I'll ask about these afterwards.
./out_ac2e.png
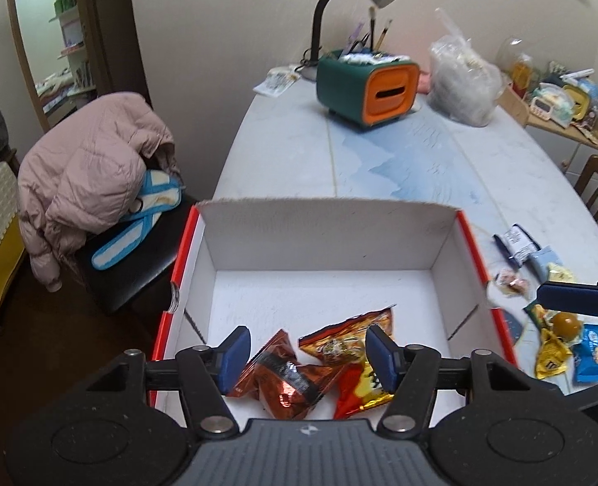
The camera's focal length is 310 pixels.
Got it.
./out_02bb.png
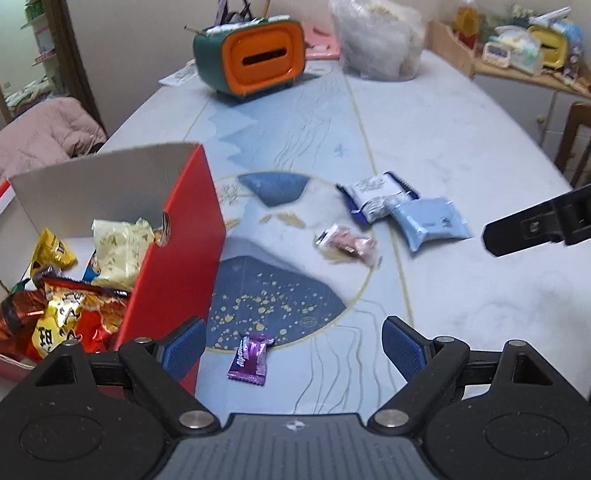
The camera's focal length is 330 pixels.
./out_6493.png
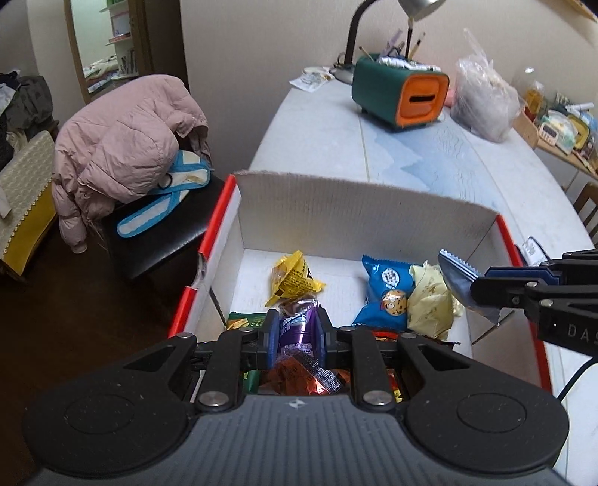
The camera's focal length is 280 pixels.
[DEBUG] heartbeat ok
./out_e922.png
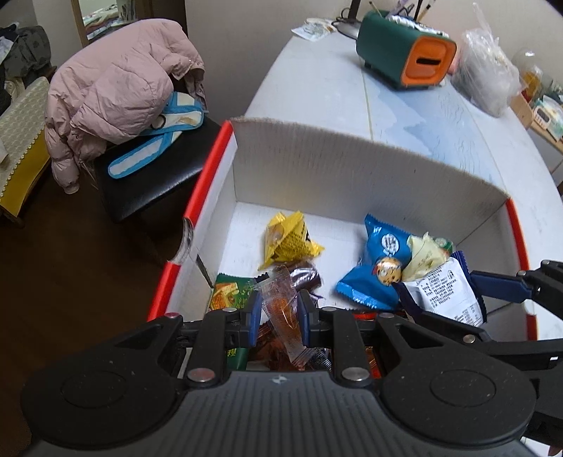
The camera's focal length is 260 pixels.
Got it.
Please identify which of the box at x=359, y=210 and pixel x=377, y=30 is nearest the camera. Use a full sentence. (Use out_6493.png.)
Checking the box at x=359, y=210 against pixel x=377, y=30, the one with less depth is the box at x=359, y=210.
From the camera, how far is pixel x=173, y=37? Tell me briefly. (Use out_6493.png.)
Pixel x=173, y=37 appears at a camera distance of 69.4 inches.
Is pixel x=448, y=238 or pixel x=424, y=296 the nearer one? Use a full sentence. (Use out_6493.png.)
Of pixel x=424, y=296 and pixel x=448, y=238, the one nearer the lens is pixel x=424, y=296.
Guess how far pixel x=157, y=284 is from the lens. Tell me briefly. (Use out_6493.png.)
The image puts pixel x=157, y=284 at a depth of 39.3 inches.
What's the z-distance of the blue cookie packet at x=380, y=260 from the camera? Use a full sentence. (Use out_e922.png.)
In camera coordinates, the blue cookie packet at x=380, y=260 has a depth of 8.7 inches.
